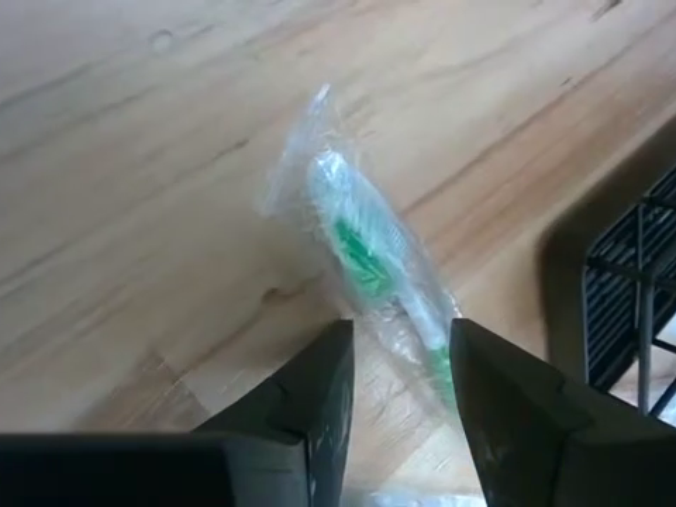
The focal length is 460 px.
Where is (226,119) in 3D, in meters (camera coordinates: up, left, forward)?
(0.023, 0.019, 0.080)

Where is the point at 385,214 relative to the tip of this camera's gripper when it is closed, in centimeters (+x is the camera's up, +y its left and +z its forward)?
(2.9, 0.6, -0.3)

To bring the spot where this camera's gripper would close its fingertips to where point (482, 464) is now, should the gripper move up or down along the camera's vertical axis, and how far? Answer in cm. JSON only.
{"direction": "down", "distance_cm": 2.3}

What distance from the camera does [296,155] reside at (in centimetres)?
8.9

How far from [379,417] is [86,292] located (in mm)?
82

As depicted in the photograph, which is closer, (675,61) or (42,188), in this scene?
(42,188)

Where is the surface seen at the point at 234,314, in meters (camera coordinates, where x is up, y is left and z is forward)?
(-0.012, 0.020, 0.091)

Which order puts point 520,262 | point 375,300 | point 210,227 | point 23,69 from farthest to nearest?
1. point 520,262
2. point 375,300
3. point 210,227
4. point 23,69

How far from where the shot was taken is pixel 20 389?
74mm

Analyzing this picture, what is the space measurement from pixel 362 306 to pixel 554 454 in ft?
0.182

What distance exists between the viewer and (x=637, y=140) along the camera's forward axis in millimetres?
166

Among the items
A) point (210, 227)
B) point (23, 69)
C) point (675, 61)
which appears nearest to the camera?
point (23, 69)

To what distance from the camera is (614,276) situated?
5.96 inches

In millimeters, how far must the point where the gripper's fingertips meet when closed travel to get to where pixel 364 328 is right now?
11

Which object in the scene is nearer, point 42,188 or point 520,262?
point 42,188

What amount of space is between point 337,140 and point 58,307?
0.058 m

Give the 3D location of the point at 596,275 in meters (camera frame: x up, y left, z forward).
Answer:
(-0.007, -0.085, 0.145)

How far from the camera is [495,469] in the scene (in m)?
0.084

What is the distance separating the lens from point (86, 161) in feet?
0.231

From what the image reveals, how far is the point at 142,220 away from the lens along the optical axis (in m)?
0.077

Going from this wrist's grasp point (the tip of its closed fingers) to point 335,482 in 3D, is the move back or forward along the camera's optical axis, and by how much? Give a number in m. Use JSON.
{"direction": "back", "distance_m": 0.018}

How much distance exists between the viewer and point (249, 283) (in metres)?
0.091

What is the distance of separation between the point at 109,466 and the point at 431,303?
0.318ft

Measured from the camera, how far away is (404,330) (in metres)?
0.120

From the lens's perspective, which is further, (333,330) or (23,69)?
(333,330)

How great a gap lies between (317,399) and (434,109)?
7.2 centimetres

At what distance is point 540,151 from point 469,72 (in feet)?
0.132
